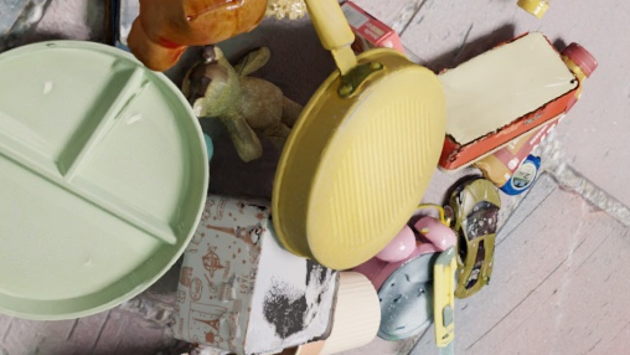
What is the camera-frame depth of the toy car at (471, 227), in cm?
129.5
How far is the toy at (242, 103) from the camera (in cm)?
100.5
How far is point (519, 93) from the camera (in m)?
1.11
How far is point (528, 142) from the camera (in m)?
1.21
